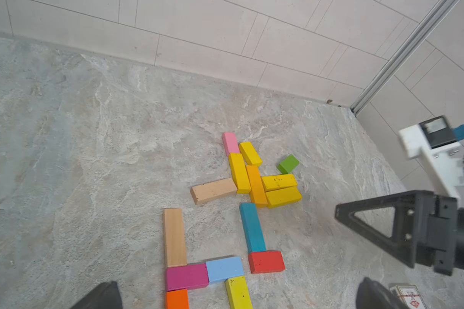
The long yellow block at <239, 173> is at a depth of 521 mm.
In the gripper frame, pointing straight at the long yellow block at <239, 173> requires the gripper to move down.
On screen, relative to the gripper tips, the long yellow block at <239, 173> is higher.
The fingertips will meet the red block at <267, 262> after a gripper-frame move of 45 mm to the right, 265 mm down and 235 mm forward.
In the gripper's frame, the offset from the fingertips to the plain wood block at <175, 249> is 95 mm to the left, 209 mm down and 209 mm forward.
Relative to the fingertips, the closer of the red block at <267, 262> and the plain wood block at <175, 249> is the plain wood block.
